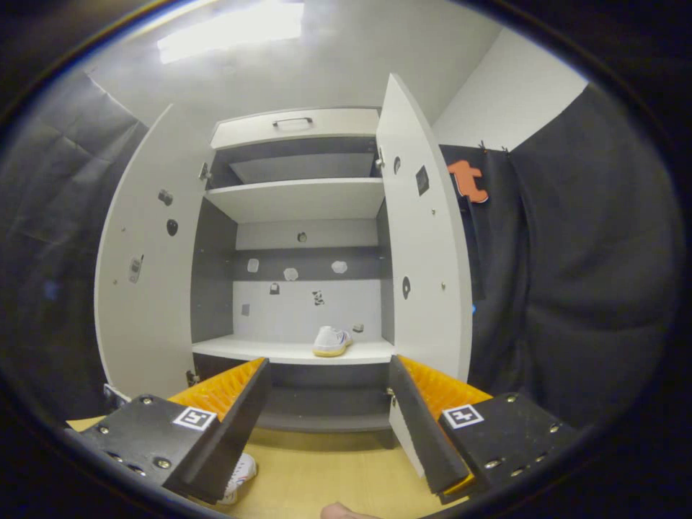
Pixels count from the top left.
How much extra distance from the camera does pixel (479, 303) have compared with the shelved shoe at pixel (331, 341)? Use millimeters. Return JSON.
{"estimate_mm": 413}

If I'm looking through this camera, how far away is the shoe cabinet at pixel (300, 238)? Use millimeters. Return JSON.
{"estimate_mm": 807}

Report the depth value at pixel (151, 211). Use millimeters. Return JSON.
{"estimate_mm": 313}

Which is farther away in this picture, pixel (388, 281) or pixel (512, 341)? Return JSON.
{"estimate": "pixel (512, 341)"}

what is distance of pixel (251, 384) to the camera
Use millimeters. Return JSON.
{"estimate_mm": 103}

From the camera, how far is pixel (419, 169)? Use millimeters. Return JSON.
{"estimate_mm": 307}

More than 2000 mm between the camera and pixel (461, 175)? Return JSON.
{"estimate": false}

